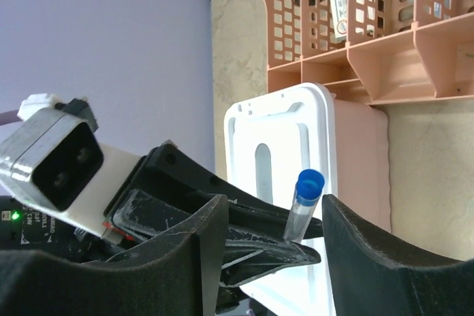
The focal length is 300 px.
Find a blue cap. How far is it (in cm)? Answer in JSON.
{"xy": [311, 180], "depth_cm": 14.0}
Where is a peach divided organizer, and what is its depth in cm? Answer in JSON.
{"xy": [428, 50], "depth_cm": 28.3}
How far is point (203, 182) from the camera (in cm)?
19.8
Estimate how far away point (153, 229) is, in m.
0.169
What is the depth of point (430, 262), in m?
0.063
